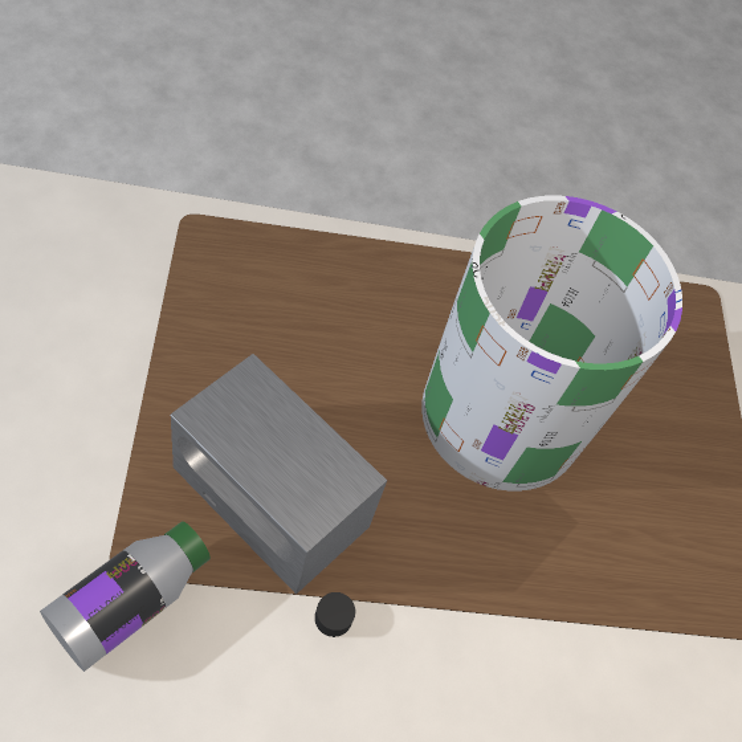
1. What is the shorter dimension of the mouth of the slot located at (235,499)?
37mm
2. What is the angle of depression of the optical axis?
57 deg
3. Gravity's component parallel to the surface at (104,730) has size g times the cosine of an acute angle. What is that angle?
90 deg
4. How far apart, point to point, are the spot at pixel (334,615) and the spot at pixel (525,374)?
194mm
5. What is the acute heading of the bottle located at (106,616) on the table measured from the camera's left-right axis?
43 deg
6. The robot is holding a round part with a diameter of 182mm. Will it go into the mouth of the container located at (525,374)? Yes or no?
no
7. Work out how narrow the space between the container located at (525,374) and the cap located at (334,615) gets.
127mm
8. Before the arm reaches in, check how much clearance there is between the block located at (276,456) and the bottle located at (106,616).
28mm
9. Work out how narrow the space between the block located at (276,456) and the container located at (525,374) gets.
75mm
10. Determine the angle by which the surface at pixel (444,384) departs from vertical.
1 deg
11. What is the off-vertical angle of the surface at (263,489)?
90 deg
